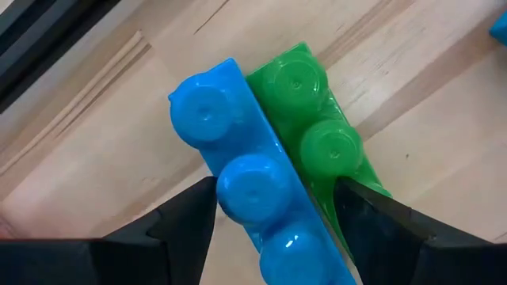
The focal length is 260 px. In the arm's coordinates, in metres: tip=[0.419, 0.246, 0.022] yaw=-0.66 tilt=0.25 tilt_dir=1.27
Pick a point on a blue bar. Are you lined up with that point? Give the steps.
Blue bar: at (246, 186)
Where the gripper would land: (278, 189)
Error right in the image ≈ -0.009 m
Error up in the image ≈ 0.010 m
Image right, in the arm's axes = (cos(yaw), sin(yaw)) = (cos(-0.66), sin(-0.66)) = (0.790, -0.613)
Image up, in the arm's axes = (-sin(yaw), cos(yaw)) = (0.613, 0.790)
Move = error right * image right + error up * image up = -0.009 * (0.790, -0.613) + 0.010 * (0.613, 0.790) = (-0.001, 0.013) m
Goal = tip + move = (0.419, 0.246) + (-0.001, 0.013) = (0.418, 0.259) m
Length of the move = sqrt((-0.001)^2 + 0.013^2) = 0.013 m
Lined up (within 0.02 m)? 0.013 < 0.02, so yes
